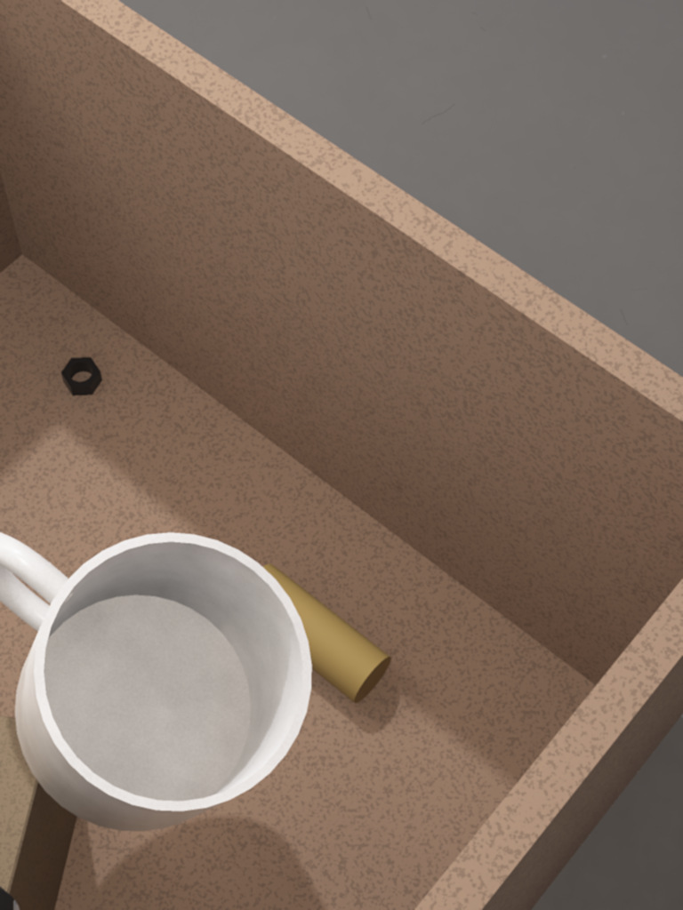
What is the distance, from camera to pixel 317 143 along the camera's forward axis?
1.813 ft

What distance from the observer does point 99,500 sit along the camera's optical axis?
0.727 meters

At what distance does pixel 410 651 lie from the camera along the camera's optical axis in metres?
0.694

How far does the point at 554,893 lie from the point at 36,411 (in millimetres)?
320

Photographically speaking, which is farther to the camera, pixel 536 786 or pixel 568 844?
pixel 568 844

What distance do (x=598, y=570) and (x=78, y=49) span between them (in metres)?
0.279

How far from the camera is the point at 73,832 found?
65.2 centimetres

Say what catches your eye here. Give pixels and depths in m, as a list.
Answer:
- nut (79, 367): 0.757 m

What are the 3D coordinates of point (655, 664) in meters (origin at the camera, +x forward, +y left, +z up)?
(0.461, -0.091, -0.061)

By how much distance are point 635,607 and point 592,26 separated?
398mm

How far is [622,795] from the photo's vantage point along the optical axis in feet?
2.191

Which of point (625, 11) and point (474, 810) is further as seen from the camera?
point (625, 11)

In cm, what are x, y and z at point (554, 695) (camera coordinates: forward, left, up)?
(68.6, -9.2, -10.3)

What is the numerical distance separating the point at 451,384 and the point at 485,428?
22 millimetres

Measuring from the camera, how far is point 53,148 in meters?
0.679

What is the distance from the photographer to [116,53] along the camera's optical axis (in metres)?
0.583

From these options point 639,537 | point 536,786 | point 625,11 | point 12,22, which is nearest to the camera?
point 536,786

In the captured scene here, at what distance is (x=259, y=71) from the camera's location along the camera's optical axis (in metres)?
0.858
